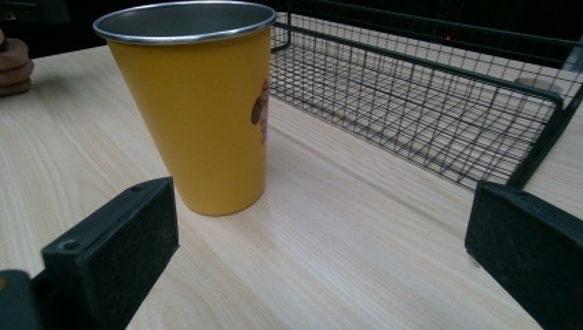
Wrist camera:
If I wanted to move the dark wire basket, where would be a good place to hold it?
By its sturdy top rim
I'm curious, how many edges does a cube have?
A cube has twelve edges.
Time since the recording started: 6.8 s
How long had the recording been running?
6.8 seconds
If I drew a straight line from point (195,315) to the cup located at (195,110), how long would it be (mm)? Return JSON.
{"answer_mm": 97}
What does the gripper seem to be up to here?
Reaching toward a yellow cup
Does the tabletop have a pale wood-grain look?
Yes, the tabletop is pale with a visible wood grain.
